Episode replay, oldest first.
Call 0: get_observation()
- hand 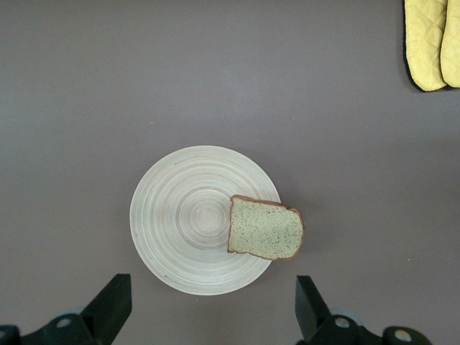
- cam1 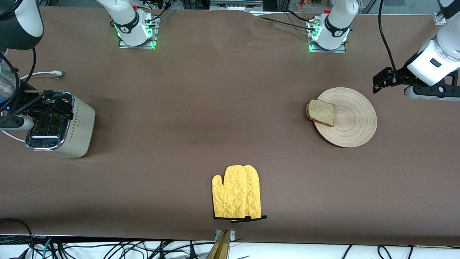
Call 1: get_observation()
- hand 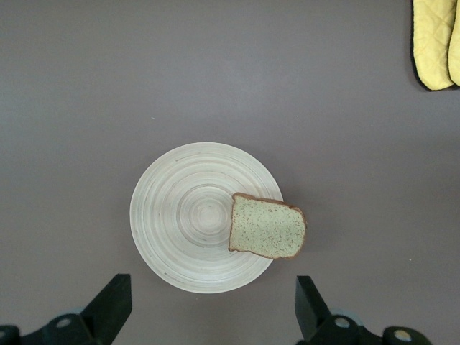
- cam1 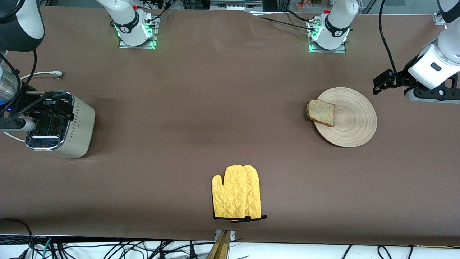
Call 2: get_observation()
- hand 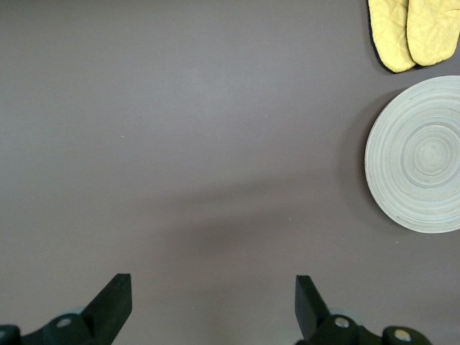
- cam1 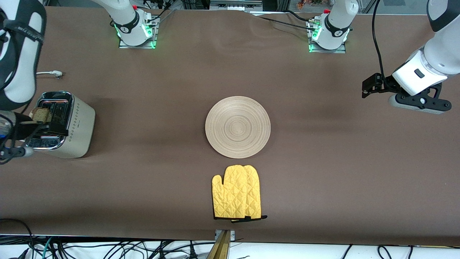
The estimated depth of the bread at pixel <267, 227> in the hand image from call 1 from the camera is 517mm.
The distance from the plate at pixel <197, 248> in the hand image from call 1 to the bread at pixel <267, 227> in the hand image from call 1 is 153mm.
